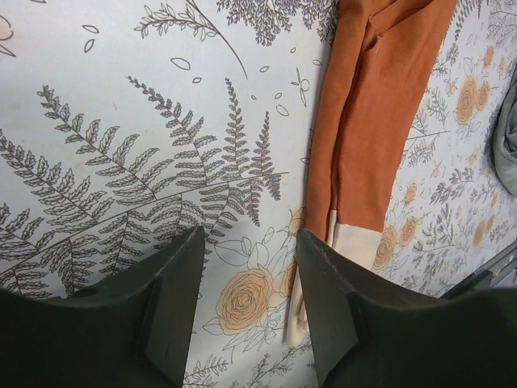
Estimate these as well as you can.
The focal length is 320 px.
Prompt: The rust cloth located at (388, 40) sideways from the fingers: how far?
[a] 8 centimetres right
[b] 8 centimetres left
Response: [a]

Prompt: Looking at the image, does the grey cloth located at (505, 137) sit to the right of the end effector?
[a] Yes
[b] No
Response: [a]

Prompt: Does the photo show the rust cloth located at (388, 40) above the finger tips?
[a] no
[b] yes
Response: [b]

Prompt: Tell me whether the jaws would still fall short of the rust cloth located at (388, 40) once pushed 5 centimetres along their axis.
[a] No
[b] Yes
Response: [b]

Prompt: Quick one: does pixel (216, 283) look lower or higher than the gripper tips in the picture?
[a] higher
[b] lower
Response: [b]

